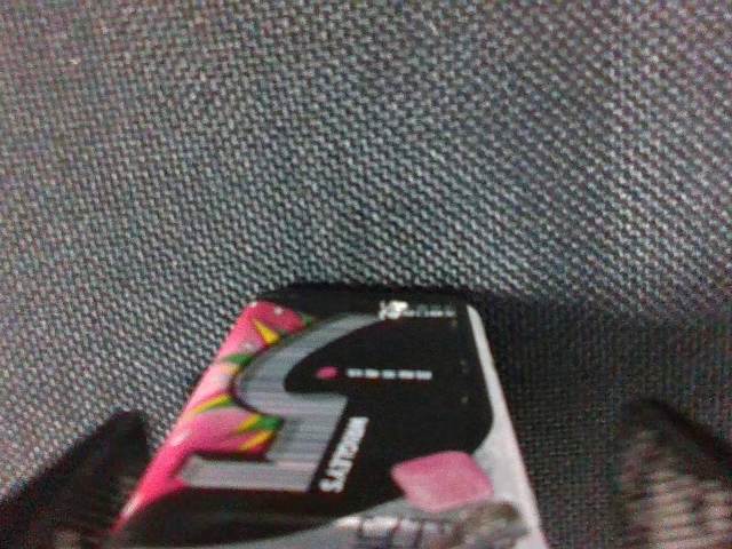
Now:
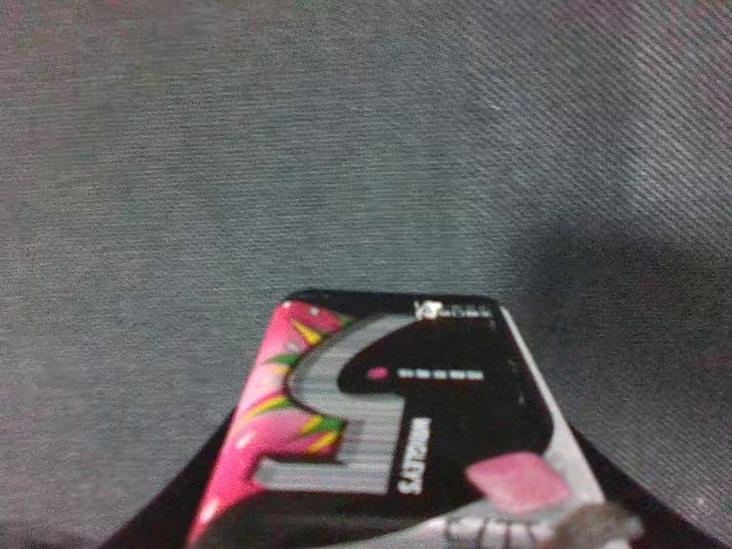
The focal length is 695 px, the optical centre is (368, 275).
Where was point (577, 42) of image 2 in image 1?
[509, 152]
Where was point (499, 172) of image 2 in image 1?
hidden
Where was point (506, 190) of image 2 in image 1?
hidden
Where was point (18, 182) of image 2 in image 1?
out of view
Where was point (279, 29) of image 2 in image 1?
[36, 141]
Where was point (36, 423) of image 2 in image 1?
out of view
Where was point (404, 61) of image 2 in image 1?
[241, 184]
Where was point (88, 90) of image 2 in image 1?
out of view
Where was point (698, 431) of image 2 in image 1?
out of view
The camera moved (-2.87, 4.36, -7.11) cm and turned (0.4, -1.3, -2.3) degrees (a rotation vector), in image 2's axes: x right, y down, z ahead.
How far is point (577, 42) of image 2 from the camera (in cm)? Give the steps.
In image 1: (509, 152)
Lens distortion: small
With the camera's turn undone = (509, 152) rotated by (-0.4, 1.3, 2.3) degrees = (530, 162)
Shift in y = 162 - 42 = 120 px
Pixels from centre = 162 - 275 = -113 px
Depth = (focal length × move down - pixels from centre × move ahead) / shift = (695 × 4.36 - (-113) × (-7.11)) / 120 = (3030.2 - 803.43) / 120 = 2226.77 / 120 = 18.6 cm
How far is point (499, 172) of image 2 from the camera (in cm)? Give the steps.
In image 1: hidden, so can't triangulate
Estimated depth ≈ 20.2 cm
